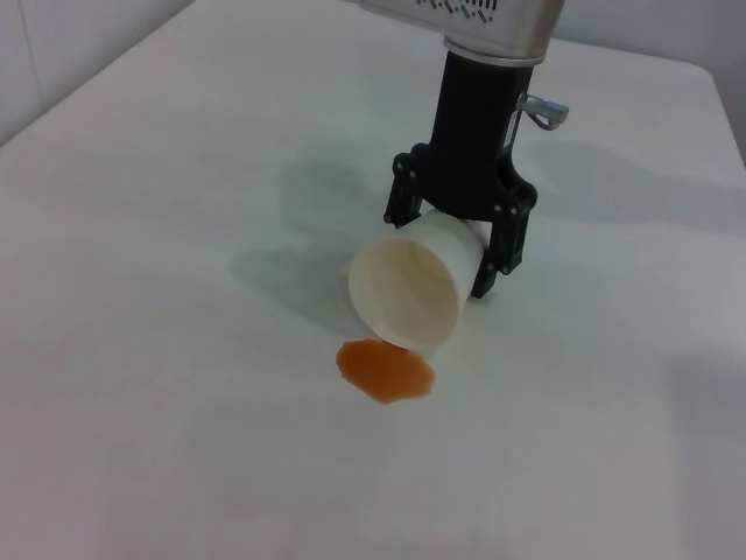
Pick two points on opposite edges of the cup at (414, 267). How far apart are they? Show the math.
True size ≈ 8.5 cm
Edges: (384, 340), (438, 212)
Size in the image = sqrt((438 - 384)^2 + (340 - 212)^2) = 139 px
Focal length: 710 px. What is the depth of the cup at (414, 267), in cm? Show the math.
Distance = focal length * true size / size in the image = 710 * 8.5 / 139 = 43.4 cm
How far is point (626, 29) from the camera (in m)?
0.834
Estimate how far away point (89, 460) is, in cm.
34.8
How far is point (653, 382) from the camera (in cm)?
43.0
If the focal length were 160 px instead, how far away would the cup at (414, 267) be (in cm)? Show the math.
Distance = focal length * true size / size in the image = 160 * 8.5 / 139 = 9.8 cm
